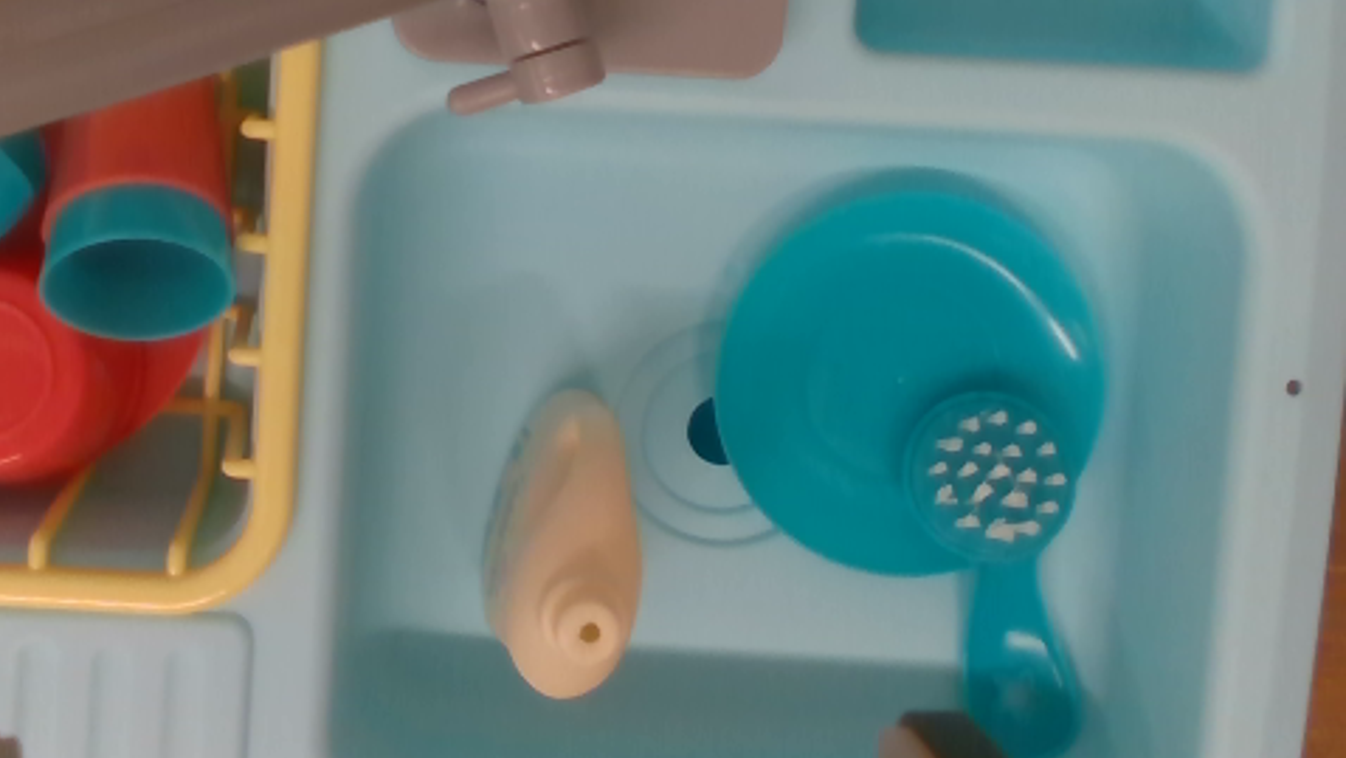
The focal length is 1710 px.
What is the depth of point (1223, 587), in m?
0.399
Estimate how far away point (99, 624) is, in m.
0.385
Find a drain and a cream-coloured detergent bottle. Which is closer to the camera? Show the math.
Drain: pixel (685, 488), depth ≈ 45.2 cm
Cream-coloured detergent bottle: pixel (567, 562), depth ≈ 36.3 cm
Depths: 36.3 < 45.2
Answer: cream-coloured detergent bottle
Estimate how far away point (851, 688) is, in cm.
45.3
